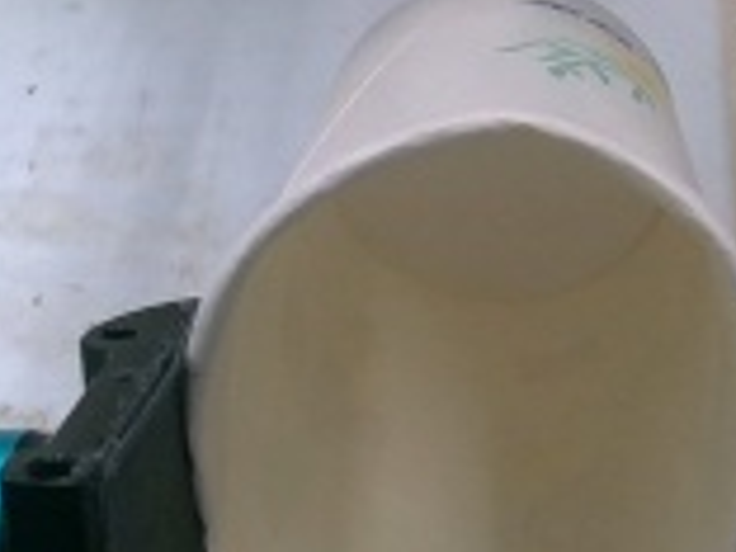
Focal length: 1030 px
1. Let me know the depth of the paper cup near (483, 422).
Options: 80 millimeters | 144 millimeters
144 millimeters
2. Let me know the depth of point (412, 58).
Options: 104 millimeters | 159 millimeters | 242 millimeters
104 millimeters
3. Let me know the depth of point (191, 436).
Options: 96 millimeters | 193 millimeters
96 millimeters
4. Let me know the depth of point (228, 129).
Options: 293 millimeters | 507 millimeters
293 millimeters
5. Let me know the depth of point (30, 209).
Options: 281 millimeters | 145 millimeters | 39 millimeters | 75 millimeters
281 millimeters
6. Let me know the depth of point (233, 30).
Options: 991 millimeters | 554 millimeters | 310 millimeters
310 millimeters
